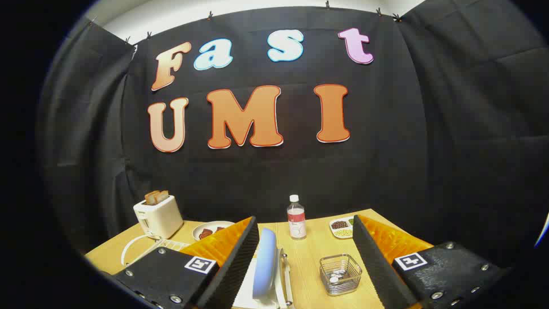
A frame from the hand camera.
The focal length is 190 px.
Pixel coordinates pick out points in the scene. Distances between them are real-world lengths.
The spot at pixel 410,81 and the spot at pixel 181,212 are 143.7 cm apart.
The camera sees the spot at pixel 318,149 at a depth of 78.5 cm.
Comparing how far the spot at pixel 410,81 and the spot at pixel 181,212 are from the camera, the nearer is the spot at pixel 410,81.
Checking the spot at pixel 248,9 against the spot at pixel 434,47, the one with less depth is the spot at pixel 434,47.
Relative to the camera, the spot at pixel 288,98 sits at a depth of 77.7 cm.
